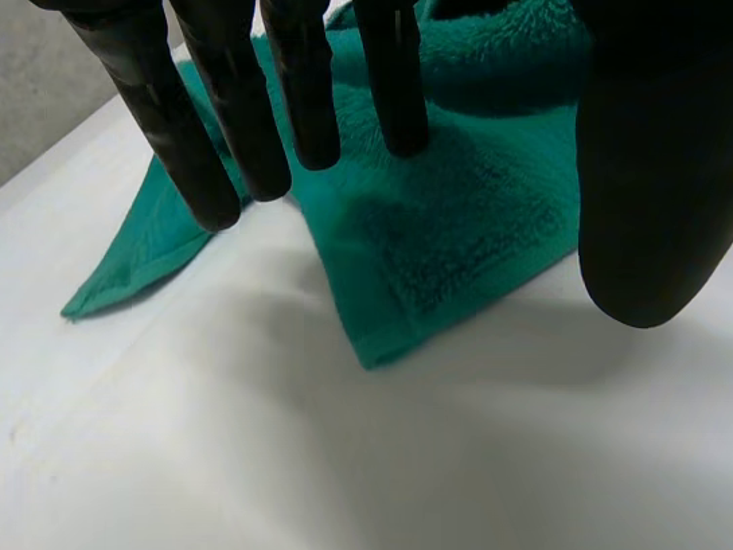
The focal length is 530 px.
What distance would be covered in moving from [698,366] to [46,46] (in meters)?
0.769

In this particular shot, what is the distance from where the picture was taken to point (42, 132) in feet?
2.174

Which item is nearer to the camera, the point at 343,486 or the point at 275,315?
the point at 343,486

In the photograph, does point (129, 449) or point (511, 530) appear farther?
point (129, 449)

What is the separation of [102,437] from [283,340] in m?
0.070

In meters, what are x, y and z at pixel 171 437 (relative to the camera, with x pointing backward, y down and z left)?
(-0.167, 0.051, 0.061)

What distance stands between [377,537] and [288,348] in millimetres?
69

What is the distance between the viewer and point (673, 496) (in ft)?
0.341

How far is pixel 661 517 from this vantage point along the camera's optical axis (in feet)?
0.336

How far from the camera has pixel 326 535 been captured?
0.412ft

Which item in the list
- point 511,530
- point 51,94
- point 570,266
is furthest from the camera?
point 51,94

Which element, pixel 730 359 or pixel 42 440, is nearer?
pixel 730 359

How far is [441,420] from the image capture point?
13.5cm

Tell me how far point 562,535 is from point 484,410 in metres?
0.034

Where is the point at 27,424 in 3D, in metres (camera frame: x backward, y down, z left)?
(-0.208, 0.058, 0.131)

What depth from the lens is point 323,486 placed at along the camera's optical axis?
13.5cm

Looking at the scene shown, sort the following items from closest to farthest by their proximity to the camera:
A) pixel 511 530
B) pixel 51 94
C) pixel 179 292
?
pixel 511 530 < pixel 179 292 < pixel 51 94

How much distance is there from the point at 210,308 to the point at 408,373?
0.094 m

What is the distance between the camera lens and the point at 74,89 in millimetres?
682

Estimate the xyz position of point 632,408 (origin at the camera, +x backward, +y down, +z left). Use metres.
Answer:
(-0.119, 0.031, -0.062)

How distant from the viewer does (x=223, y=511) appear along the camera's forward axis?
0.140 m

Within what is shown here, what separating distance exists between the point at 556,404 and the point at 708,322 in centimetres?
4.3

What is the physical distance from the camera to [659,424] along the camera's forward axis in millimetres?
114
